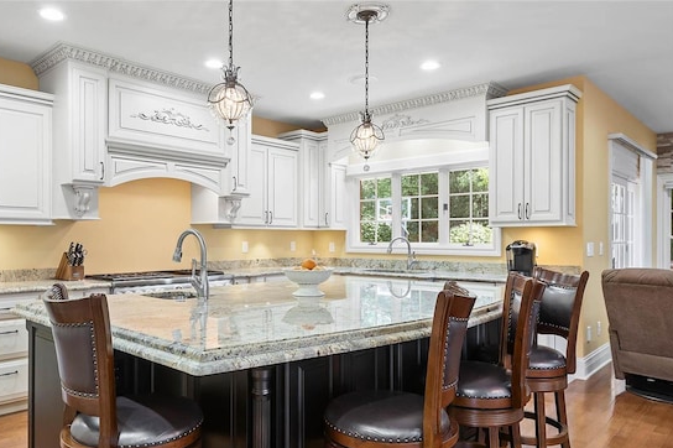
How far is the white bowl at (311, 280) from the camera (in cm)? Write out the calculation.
Edges: (284, 273), (332, 273)
Actual span ≈ 25.5 cm
Span in the image = 332 - 284 = 48 px
Focal length ≈ 520 px
Depth = focal length * actual span / span in the image = 520 * 25.5 / 48 = 276.2 cm
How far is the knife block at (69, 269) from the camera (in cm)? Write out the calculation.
Edges: (55, 273), (84, 273)
Actual span ≈ 24.7 cm
Span in the image = 84 - 55 = 29 px
Depth = focal length * actual span / span in the image = 520 * 24.7 / 29 = 442.9 cm
